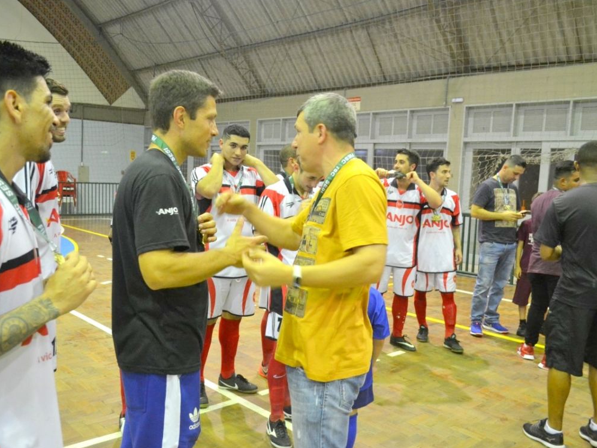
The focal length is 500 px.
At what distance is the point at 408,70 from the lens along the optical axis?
486 inches

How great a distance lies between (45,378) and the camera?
1.43 m

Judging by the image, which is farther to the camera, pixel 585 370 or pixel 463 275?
pixel 463 275

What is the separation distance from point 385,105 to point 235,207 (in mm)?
11191

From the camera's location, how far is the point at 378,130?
43.7 ft

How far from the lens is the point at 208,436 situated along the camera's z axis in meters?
3.41

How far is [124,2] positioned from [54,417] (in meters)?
18.2

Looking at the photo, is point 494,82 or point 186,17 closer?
point 494,82

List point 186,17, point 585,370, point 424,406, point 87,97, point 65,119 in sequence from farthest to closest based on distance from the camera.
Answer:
point 87,97, point 186,17, point 585,370, point 424,406, point 65,119

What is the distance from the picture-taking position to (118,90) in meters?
19.4

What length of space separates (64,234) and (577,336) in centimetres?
1248

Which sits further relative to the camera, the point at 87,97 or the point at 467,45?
the point at 87,97

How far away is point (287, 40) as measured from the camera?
549 inches

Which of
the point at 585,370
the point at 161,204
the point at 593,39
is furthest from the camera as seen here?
the point at 593,39

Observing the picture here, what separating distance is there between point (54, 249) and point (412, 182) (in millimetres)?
4380

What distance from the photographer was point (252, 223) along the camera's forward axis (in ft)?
8.18

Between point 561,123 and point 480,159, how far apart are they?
1773 mm

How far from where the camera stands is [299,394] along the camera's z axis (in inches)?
79.4

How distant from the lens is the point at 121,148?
1986 cm

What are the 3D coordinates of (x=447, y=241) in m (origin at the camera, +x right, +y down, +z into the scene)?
(1.65, 0.19, 5.59)

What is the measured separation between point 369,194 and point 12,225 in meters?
1.20

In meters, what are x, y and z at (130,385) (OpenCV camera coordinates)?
(-0.67, 0.65, 1.97)

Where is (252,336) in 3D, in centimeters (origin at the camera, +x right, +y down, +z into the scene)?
(-53, 128, 568)
